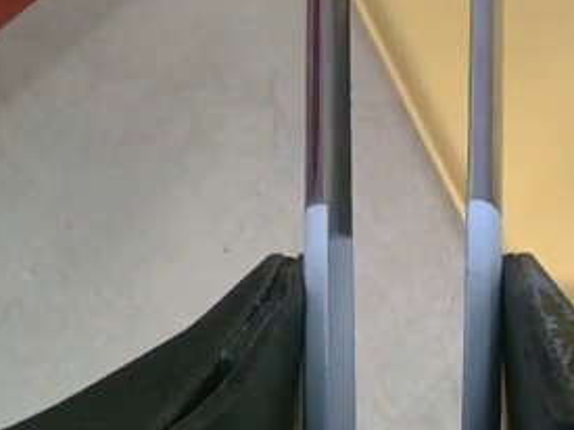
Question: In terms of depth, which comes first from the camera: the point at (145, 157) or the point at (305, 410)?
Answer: point at (305, 410)

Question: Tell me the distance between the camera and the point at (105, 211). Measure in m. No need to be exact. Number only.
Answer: 0.31

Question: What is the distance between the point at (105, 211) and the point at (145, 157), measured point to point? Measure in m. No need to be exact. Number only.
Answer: 0.02

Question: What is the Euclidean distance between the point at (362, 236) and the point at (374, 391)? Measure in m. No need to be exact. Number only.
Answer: 0.05

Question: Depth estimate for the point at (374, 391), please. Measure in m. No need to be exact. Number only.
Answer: 0.32

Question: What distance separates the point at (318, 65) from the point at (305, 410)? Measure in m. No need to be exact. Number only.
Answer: 0.05

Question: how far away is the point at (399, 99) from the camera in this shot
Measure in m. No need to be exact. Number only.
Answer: 0.30

